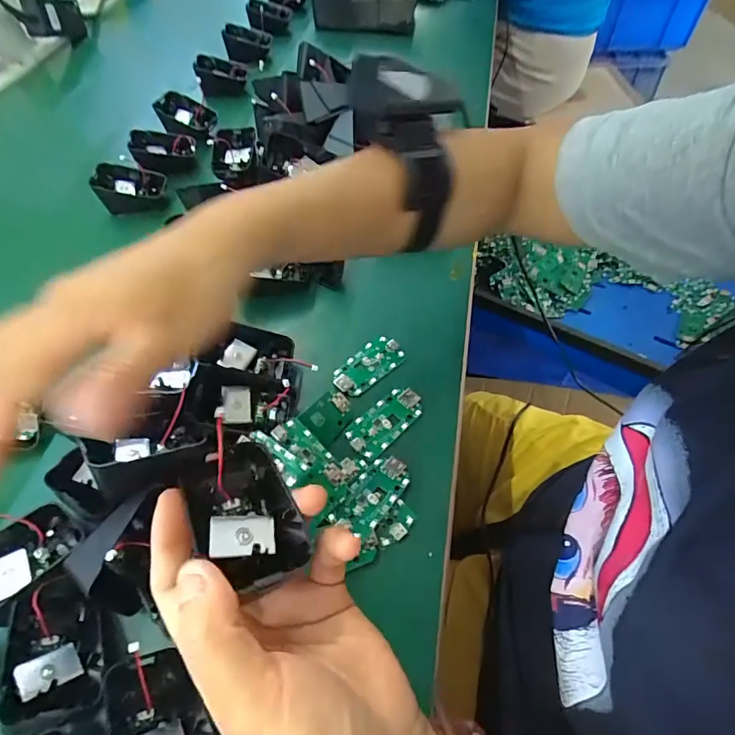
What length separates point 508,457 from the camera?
0.49 metres

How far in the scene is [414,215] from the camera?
27.8 centimetres

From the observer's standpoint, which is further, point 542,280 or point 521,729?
point 542,280

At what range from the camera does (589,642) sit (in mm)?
274

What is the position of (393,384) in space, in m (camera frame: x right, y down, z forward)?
(0.021, 0.014, 0.369)

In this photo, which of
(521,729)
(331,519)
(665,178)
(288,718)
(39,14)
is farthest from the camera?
(39,14)

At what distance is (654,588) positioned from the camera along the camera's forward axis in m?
0.20

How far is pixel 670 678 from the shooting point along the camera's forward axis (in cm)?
18.4

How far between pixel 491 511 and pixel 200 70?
2.259ft

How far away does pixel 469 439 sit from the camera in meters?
0.52

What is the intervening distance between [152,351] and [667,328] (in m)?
0.74

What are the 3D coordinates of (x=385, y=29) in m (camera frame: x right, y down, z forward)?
(0.030, -0.553, 0.738)

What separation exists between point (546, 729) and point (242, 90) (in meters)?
0.80

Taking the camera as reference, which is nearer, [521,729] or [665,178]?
[665,178]

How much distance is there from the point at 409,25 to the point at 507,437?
69.4cm

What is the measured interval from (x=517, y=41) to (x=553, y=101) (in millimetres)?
171

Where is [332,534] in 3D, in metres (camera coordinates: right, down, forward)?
(-0.016, 0.073, 0.198)

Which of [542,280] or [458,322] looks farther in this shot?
[542,280]

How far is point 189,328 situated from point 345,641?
14.9 centimetres

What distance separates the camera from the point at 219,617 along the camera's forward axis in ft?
0.50

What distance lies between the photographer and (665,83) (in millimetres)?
1617

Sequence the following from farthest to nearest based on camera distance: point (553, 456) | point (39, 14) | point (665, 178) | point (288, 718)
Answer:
point (39, 14) > point (553, 456) > point (665, 178) > point (288, 718)

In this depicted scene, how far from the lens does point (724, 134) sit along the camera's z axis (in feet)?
0.71
